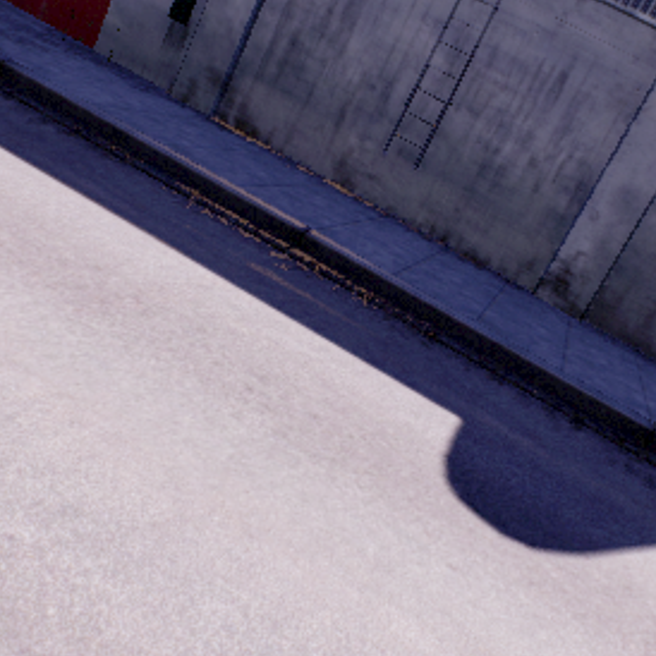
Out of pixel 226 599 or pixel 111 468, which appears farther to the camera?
pixel 111 468

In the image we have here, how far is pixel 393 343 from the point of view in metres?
8.45

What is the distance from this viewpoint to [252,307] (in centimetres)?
751

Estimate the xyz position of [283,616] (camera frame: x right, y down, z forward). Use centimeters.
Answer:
(-20, 143, 388)

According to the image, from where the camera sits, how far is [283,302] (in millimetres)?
8035

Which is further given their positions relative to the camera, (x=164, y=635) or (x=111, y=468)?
(x=111, y=468)

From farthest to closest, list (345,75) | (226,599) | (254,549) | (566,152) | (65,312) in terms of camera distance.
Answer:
1. (345,75)
2. (566,152)
3. (65,312)
4. (254,549)
5. (226,599)

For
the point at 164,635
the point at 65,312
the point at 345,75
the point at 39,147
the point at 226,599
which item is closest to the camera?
the point at 164,635

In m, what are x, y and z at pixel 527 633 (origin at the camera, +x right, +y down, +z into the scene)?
(1.23, 1.85, 4.64)

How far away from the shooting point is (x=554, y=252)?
13.5 m

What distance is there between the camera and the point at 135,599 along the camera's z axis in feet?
11.7

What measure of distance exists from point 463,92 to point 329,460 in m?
9.83

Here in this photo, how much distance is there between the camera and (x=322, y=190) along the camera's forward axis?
1330cm

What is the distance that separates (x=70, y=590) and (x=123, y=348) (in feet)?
7.91

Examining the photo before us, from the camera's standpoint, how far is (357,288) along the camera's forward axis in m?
9.51

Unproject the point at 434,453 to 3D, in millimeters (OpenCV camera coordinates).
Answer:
(910, 1038, 6353)

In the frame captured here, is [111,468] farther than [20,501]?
Yes

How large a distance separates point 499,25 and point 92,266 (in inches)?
370

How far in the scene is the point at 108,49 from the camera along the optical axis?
15.6 metres

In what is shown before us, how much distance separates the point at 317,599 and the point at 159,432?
1.48 meters

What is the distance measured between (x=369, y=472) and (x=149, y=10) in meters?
12.6

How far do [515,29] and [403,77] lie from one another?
2144mm

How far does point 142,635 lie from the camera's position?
3.41 meters
